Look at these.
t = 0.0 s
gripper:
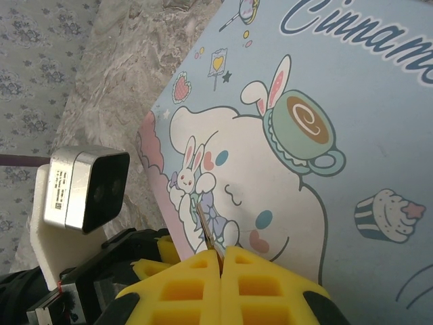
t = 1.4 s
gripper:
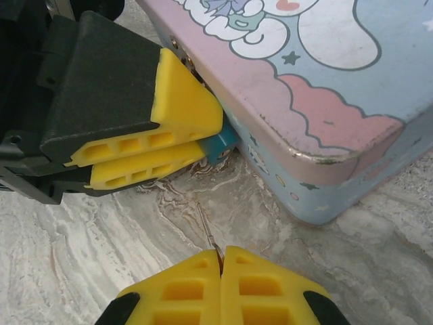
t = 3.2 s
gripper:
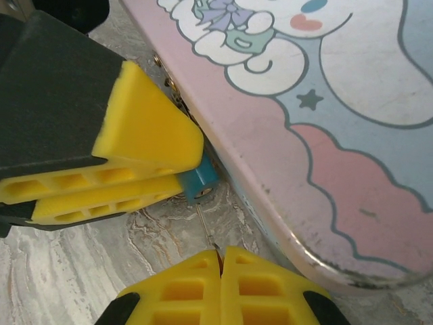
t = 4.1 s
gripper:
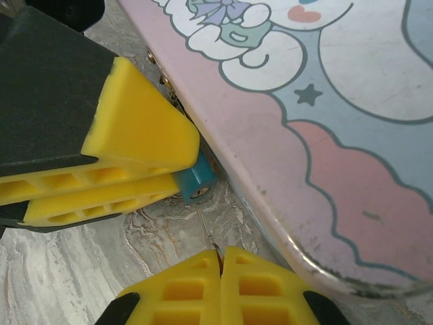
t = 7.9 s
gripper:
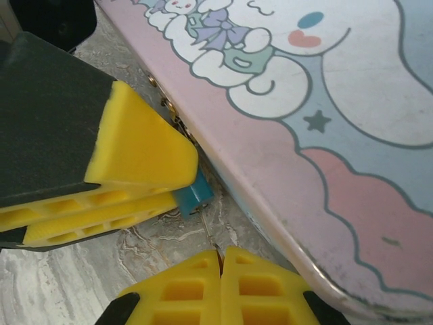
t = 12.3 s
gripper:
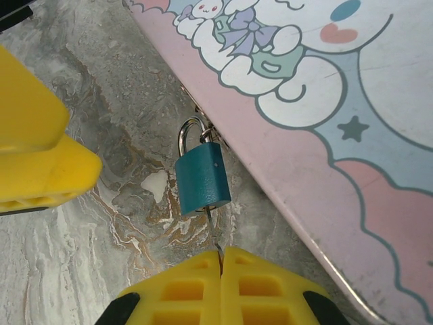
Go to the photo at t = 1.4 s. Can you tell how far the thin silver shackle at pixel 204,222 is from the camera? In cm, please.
The thin silver shackle at pixel 204,222 has a depth from the camera of 15.5 centimetres.
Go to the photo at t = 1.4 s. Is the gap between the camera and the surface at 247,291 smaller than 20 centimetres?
Yes
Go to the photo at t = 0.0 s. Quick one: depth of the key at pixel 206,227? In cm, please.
The depth of the key at pixel 206,227 is 11.6 centimetres.
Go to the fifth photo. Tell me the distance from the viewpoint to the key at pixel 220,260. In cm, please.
The distance from the camera to the key at pixel 220,260 is 8.2 centimetres.
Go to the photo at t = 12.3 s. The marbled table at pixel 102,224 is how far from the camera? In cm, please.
The z-distance from the camera to the marbled table at pixel 102,224 is 17.0 centimetres.
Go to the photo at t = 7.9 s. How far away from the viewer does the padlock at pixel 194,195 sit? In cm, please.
Measured from the camera, the padlock at pixel 194,195 is 10.0 centimetres away.
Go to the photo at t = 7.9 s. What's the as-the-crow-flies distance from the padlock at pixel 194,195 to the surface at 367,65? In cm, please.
From the padlock at pixel 194,195 to the surface at 367,65 it is 6.9 centimetres.
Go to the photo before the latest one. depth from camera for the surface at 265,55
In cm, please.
The z-distance from the camera to the surface at 265,55 is 8.1 centimetres.
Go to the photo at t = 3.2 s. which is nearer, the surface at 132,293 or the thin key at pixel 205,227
Of the two, the surface at 132,293 and the thin key at pixel 205,227, the one nearest the camera is the surface at 132,293.
